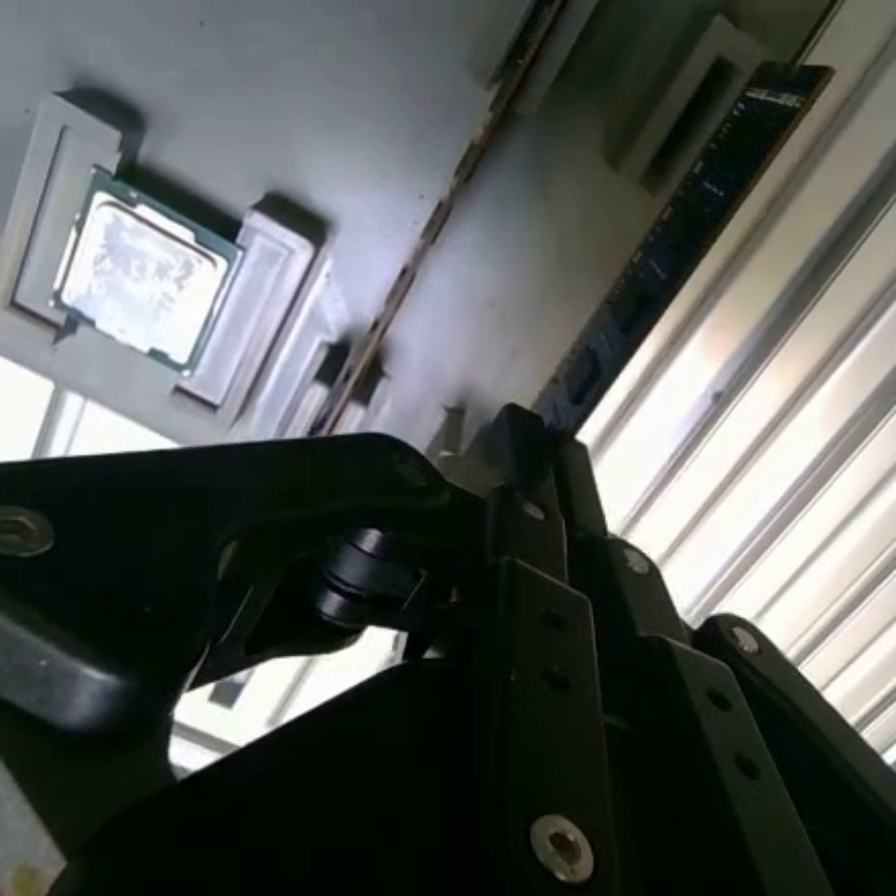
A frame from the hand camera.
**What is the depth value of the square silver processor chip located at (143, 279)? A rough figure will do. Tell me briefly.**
Its depth is about 0.19 metres.

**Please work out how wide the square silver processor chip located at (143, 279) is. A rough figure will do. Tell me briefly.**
0.04 metres wide.

